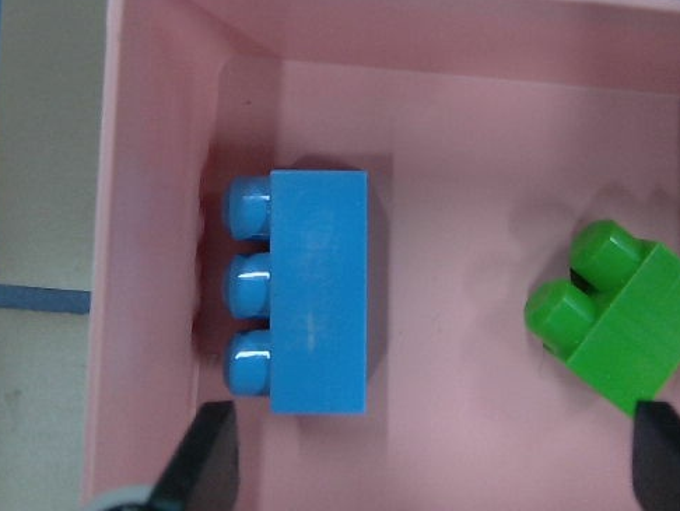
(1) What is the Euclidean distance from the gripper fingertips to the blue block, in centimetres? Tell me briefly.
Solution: The blue block is 10.9 centimetres away.
